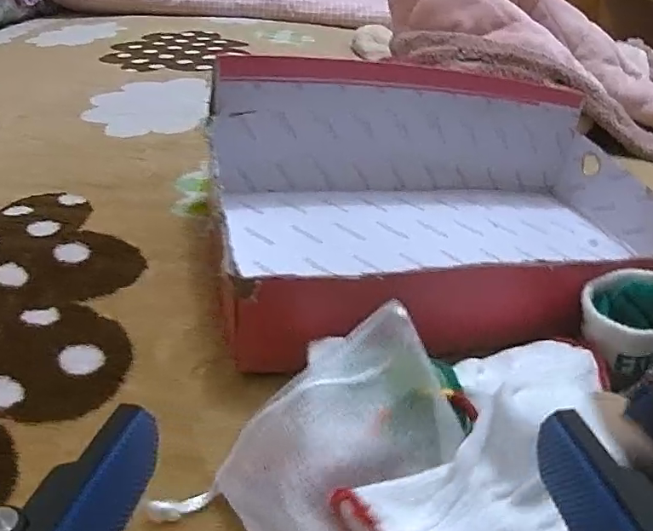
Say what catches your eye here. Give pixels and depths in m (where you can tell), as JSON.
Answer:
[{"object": "pink fleece blanket", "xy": [535, 45], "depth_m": 0.492}, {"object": "white mesh pouch", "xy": [331, 435]}, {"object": "open red shoebox", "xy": [309, 306], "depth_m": 0.188}]

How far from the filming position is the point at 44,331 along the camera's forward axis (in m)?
0.212

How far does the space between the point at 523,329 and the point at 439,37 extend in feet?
1.343

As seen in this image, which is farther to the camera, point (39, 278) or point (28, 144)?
point (28, 144)

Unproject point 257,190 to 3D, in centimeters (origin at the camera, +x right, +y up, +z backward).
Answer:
(-4.5, 4.9, -33.6)

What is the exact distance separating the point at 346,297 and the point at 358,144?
17.4 centimetres

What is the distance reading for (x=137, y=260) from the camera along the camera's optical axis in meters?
0.266

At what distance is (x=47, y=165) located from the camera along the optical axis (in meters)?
0.360

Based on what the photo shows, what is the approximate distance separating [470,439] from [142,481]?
0.305 ft

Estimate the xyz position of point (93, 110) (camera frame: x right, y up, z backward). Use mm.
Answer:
(-234, 155, -470)

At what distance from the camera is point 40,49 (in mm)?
673

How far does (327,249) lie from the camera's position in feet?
0.942

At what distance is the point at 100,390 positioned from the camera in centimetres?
19.0

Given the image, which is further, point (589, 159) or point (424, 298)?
point (589, 159)

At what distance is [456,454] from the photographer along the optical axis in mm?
141

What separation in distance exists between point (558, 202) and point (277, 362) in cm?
28.7

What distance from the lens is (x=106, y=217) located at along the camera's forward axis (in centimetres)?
30.0

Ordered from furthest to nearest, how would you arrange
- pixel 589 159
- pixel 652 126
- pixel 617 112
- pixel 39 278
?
pixel 652 126
pixel 617 112
pixel 589 159
pixel 39 278
